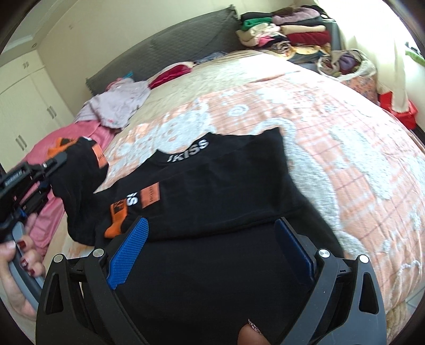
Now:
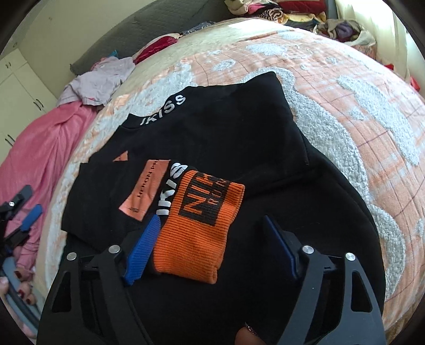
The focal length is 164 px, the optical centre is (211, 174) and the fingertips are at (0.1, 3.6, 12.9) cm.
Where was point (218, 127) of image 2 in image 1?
[235, 174]
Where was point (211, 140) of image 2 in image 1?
[230, 184]
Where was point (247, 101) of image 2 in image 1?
[258, 154]
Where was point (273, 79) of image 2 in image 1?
[278, 135]
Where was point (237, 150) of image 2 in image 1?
[247, 193]
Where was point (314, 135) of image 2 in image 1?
[304, 182]
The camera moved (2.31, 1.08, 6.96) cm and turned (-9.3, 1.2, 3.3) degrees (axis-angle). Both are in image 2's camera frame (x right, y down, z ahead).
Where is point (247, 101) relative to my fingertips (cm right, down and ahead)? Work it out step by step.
Same point in image 1: (258, 154)
Lens distortion: too large to triangulate
Depth ≈ 18.2 cm
Right of the camera ≈ 4.5 cm
Down from the camera ≈ -8.9 cm
Offset = (right, down, depth) - fingertips = (4.5, -8.9, 18.2) - (0.1, 3.6, 12.9) = (4.4, -12.5, 5.3) cm
Between the fingers? no
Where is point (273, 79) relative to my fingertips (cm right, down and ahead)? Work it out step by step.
Same point in image 1: (278, 135)
Lens distortion: too large to triangulate
Depth ≈ 17.8 cm
Right of the camera ≈ 8.3 cm
Down from the camera ≈ -12.5 cm
Offset = (right, down, depth) - fingertips = (8.3, -12.5, 17.8) - (0.1, 3.6, 12.9) = (8.2, -16.1, 4.9) cm
Between the fingers? no
